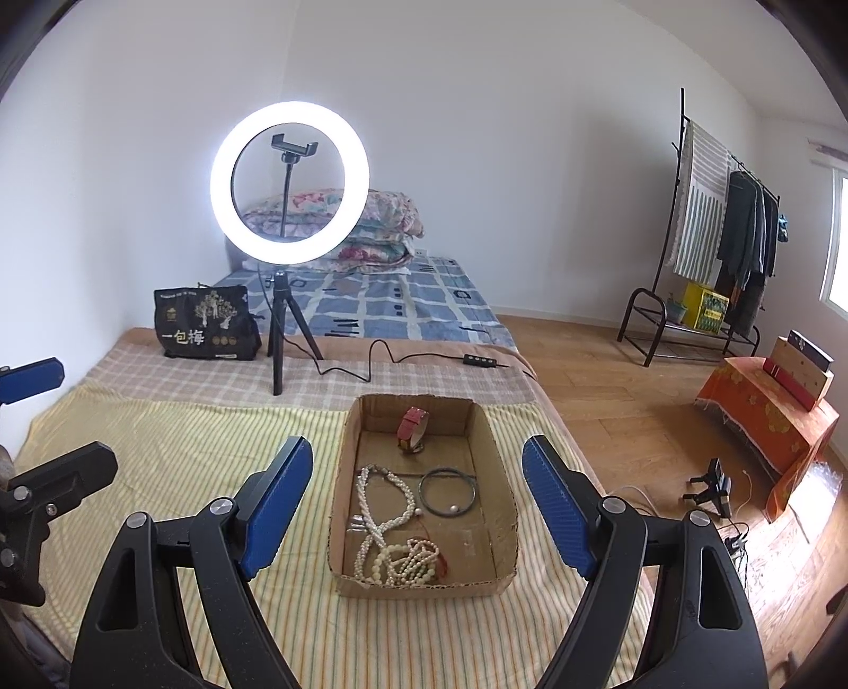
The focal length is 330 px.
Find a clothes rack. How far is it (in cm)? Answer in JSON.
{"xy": [655, 317], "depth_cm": 150.0}
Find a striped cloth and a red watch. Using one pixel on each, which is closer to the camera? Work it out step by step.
Striped cloth: at (184, 455), depth ~ 35.0 cm
Red watch: at (411, 431), depth ~ 39.0 cm
Compare the depths: 35.0 < 39.0
Closer to the camera: striped cloth
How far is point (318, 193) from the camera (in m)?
1.12
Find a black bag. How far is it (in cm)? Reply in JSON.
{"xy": [199, 321], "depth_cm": 54.1}
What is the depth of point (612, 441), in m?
0.95
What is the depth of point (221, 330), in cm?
55.4
